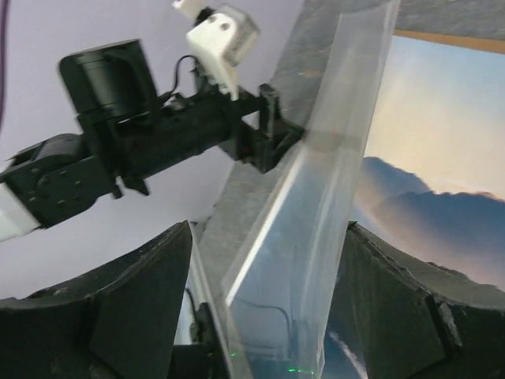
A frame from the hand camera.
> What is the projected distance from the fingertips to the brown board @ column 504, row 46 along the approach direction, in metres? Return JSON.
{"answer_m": 0.144}
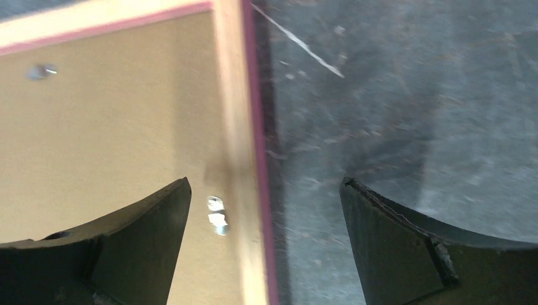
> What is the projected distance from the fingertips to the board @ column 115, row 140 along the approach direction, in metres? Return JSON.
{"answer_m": 0.047}
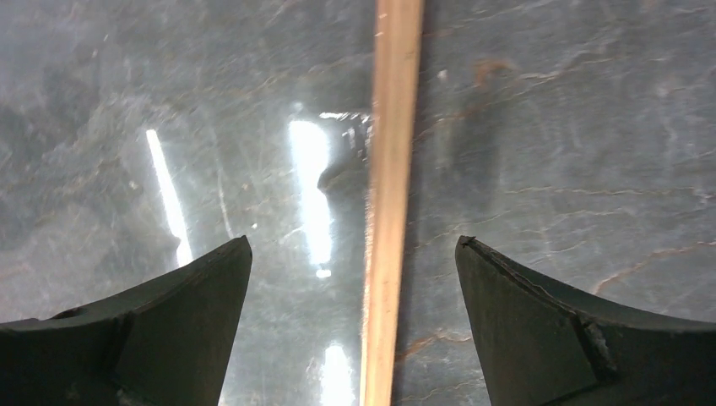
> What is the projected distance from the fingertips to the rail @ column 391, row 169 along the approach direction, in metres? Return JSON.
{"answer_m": 0.046}
